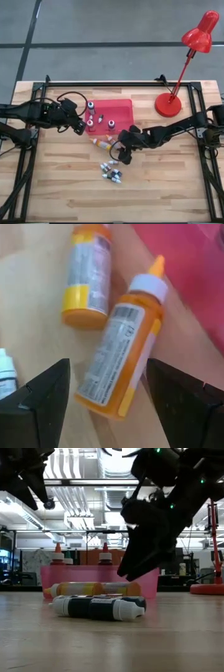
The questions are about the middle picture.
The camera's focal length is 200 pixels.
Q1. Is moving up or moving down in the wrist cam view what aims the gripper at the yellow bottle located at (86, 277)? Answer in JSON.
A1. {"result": "up"}

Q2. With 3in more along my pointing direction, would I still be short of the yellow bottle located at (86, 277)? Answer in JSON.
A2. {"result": false}

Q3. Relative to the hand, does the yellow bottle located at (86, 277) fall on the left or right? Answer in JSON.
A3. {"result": "left"}

